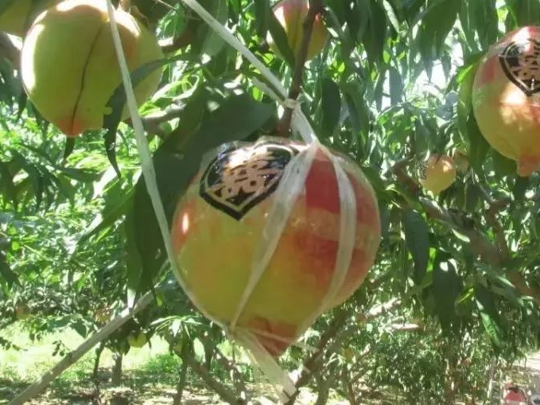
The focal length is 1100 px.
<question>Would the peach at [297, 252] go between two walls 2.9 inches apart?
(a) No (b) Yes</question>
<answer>(a) No</answer>
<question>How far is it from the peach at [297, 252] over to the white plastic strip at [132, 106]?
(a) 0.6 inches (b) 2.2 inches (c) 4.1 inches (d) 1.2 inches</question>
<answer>(c) 4.1 inches</answer>
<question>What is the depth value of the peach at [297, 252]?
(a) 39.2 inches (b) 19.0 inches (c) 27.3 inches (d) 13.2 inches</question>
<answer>(b) 19.0 inches</answer>
